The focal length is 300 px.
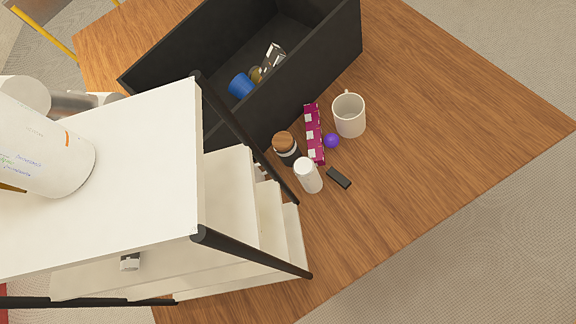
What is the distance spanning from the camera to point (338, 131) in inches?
33.84

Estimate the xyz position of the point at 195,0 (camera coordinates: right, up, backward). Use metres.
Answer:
(-0.400, 0.701, -1.317)

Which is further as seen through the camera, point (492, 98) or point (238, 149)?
point (492, 98)

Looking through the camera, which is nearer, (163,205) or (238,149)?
(163,205)

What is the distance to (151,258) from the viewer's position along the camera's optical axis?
1.529ft

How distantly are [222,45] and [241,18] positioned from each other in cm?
11.2

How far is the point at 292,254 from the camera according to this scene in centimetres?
75.1

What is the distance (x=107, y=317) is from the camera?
5.054 ft

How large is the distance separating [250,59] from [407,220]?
0.74m

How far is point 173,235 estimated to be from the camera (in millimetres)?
279

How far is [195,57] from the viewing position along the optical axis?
1008 mm

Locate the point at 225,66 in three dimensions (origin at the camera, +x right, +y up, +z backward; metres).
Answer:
(-0.224, 0.345, -1.099)

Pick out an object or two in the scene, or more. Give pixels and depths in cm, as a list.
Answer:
- jar (286, 148): 76.5 cm
- box (314, 134): 84.9 cm
- block (339, 178): 79.9 cm
- ball (331, 140): 82.4 cm

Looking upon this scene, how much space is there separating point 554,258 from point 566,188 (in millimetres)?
302

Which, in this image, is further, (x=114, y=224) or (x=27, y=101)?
(x=27, y=101)

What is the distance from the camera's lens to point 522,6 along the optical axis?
165.5 cm

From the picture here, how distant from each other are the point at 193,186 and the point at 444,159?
677 millimetres

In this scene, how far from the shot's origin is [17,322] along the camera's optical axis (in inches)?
65.59
